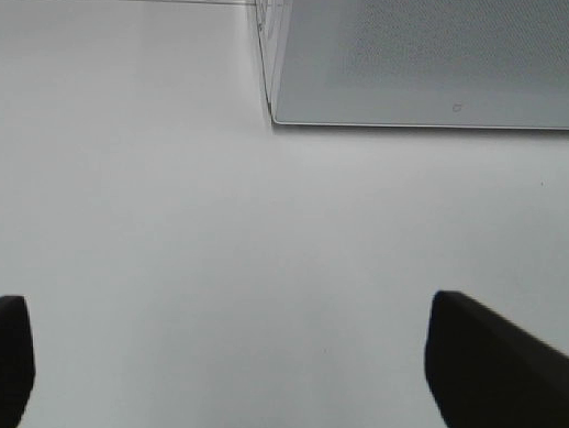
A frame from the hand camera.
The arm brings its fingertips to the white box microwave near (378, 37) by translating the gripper 13 centimetres right, 3 centimetres up and 36 centimetres forward.
